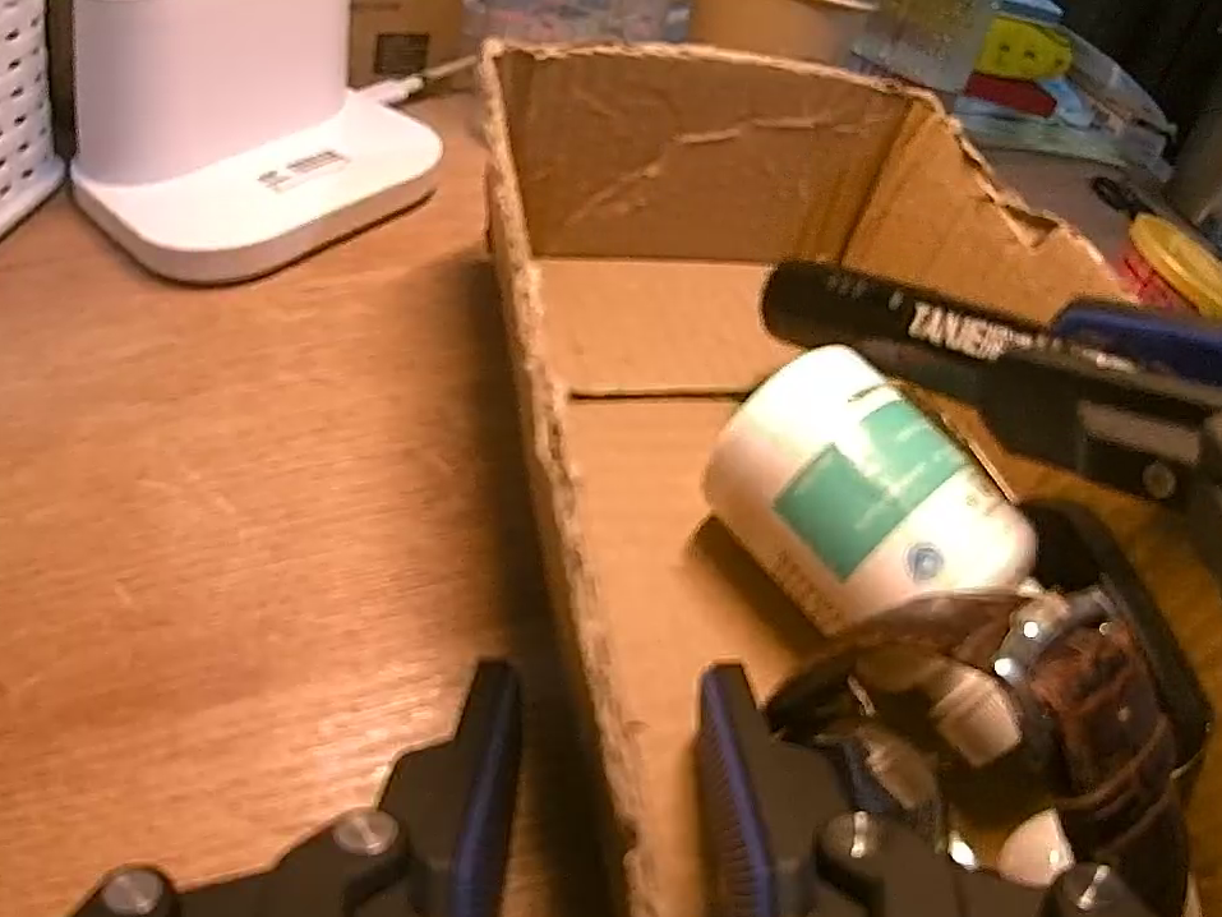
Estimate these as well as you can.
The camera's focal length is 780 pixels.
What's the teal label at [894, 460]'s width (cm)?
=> Somewhere near 1.7 cm.
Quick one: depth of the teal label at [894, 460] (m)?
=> I'd say 0.125 m.
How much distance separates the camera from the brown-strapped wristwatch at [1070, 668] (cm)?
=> The depth is 7.5 cm.
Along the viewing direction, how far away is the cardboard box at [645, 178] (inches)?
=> Maybe 7.8 in.
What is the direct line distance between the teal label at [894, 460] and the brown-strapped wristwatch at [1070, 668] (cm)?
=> Estimated: 5.6 cm.
